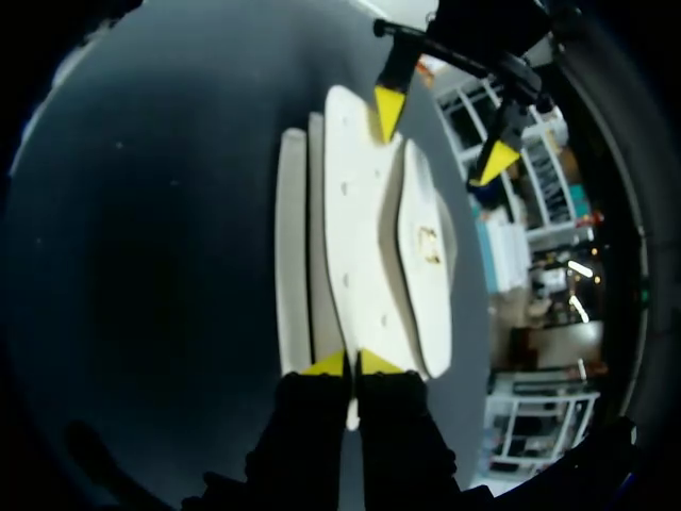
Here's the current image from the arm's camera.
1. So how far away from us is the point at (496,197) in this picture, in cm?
About 249.7 centimetres.
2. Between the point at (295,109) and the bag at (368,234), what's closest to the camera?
The bag at (368,234).
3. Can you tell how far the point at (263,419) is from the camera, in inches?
About 4.3 inches.
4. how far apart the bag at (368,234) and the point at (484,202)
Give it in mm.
About 3178 millimetres.
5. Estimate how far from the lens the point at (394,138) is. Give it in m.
About 0.153 metres.
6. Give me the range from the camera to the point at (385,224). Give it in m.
About 0.128 metres.
